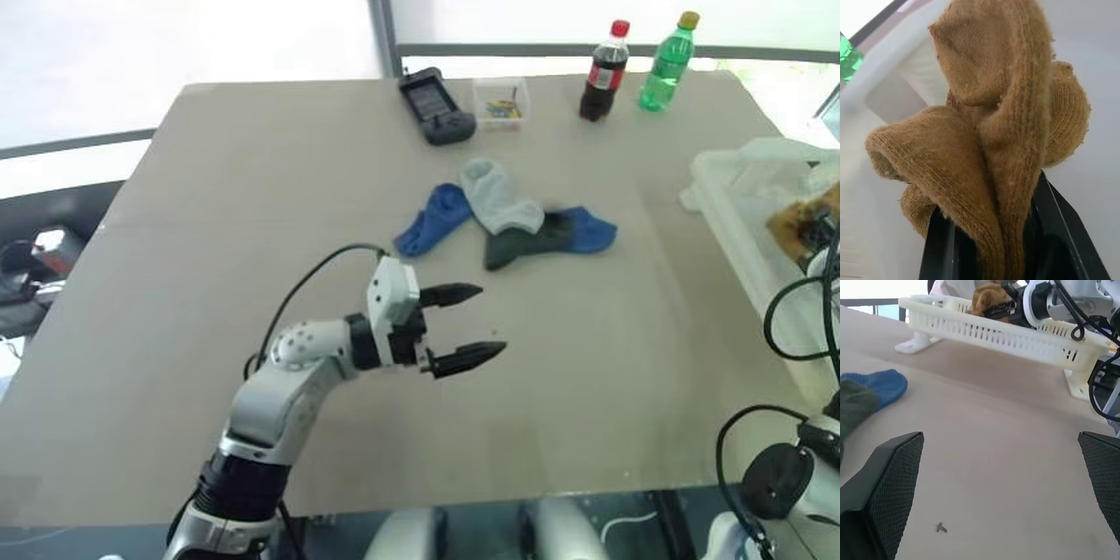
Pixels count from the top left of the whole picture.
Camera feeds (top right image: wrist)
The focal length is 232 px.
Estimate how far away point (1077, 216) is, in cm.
6.0
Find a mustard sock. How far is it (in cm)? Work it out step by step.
Location: (1001, 134)
Edges: (942, 212), (1047, 24)
Size in the image = sqrt((1047 - 942)^2 + (212 - 24)^2) = 215 px
True size: about 5.1 cm
Depth = focal length * true size / size in the image = 232 * 5.1 / 215 = 5.5 cm
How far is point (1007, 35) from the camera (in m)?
0.06
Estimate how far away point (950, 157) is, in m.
0.06
